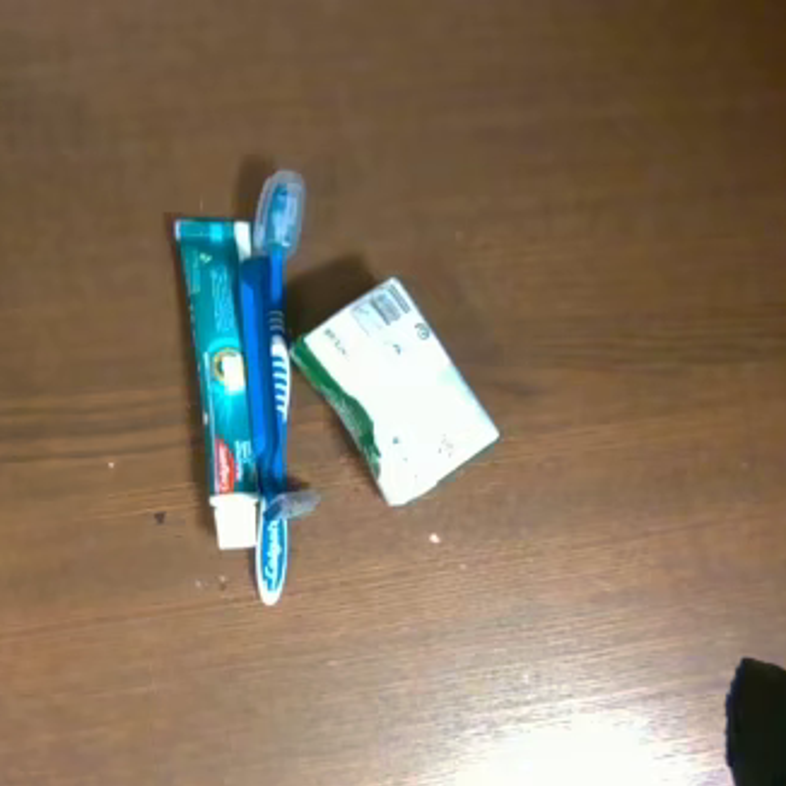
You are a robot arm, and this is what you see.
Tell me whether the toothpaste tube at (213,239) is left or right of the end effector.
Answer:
left
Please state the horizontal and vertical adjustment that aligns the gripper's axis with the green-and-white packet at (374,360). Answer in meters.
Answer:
0.032 m right and 0.040 m down
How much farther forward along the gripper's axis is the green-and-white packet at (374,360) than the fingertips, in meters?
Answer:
0.244 m
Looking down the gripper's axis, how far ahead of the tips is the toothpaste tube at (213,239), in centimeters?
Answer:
28.5 cm
